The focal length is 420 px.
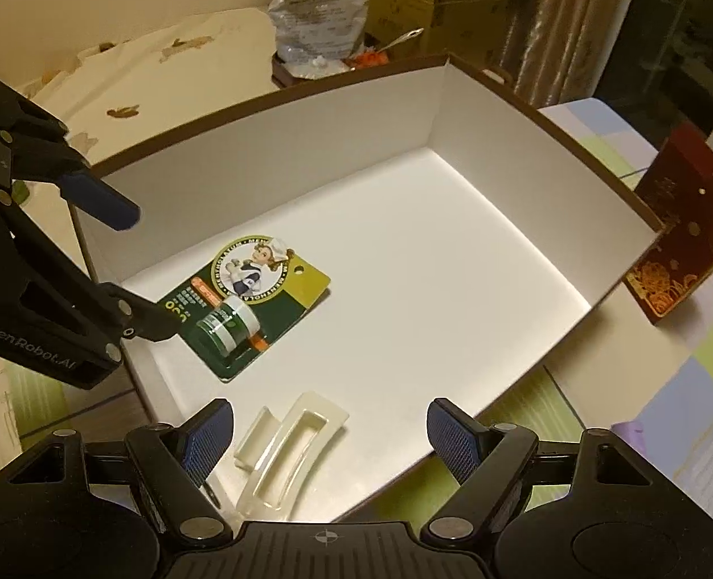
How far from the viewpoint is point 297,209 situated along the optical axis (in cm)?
35.5

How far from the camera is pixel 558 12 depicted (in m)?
1.08

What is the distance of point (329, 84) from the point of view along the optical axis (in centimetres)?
28.8

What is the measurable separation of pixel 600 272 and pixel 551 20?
128.1 cm

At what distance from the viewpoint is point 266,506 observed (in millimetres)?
219

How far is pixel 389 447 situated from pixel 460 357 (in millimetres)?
84

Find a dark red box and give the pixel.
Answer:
(692,245)

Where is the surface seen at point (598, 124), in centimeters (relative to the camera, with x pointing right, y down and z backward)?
(35.8, -23.9, -50.9)

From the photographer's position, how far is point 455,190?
388 millimetres

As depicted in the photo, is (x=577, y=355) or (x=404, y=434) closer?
(x=404, y=434)

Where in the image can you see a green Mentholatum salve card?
(248,302)

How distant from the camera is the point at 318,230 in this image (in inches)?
13.57

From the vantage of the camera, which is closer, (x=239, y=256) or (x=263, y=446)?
(x=263, y=446)

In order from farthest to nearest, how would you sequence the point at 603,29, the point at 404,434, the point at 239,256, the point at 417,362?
the point at 603,29 > the point at 239,256 > the point at 417,362 > the point at 404,434

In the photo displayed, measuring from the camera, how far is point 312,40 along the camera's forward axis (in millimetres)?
880

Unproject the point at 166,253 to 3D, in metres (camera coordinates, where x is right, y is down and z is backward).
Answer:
(-0.152, -0.030, -0.313)

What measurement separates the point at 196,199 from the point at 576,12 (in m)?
1.44

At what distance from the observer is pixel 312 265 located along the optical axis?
32.5cm

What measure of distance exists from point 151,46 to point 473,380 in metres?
1.34
